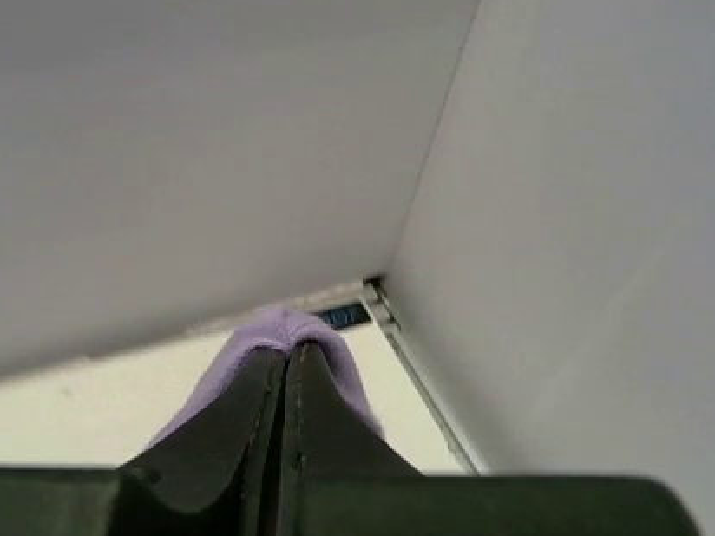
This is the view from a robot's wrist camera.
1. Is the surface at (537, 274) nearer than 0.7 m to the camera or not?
Yes.
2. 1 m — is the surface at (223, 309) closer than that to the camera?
Yes.
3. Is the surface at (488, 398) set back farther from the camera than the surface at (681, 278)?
Yes.
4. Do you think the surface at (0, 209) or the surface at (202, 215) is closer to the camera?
Looking at the surface at (0, 209) and the surface at (202, 215), the camera sits closer to the surface at (0, 209).
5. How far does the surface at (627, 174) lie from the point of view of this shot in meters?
The depth at the surface at (627, 174) is 0.473 m.
